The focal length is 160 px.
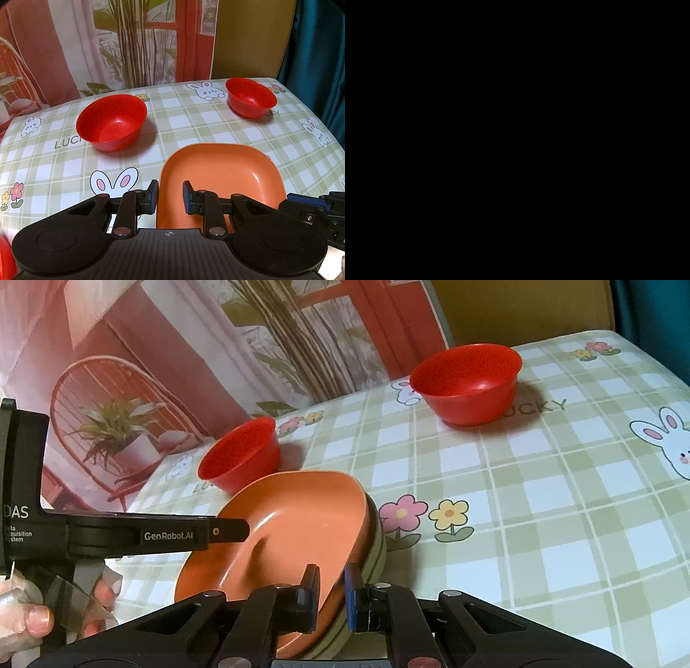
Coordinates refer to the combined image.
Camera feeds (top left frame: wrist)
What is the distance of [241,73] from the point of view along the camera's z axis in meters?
0.450

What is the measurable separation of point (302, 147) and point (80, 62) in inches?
22.16

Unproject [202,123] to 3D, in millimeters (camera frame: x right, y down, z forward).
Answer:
(63, -35, 292)

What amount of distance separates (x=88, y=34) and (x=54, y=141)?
252 mm

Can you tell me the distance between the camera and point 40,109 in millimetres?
374

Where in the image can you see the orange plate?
(257, 178)

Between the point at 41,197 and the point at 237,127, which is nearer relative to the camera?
the point at 41,197

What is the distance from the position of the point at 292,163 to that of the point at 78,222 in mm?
330

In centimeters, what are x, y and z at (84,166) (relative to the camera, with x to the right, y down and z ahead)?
(-13.7, 3.8, 23.0)

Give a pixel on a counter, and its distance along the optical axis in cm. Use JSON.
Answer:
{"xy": [216, 127], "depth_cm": 28.6}

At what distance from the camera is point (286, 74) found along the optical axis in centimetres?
43.6

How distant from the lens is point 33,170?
21.5cm

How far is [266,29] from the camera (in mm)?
327

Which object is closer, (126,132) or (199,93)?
(126,132)

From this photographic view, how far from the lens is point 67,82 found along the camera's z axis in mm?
351

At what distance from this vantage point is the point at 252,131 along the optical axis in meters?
0.283

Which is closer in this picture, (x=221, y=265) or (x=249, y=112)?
(x=221, y=265)

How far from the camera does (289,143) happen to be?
0.264 meters

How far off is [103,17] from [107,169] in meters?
0.324
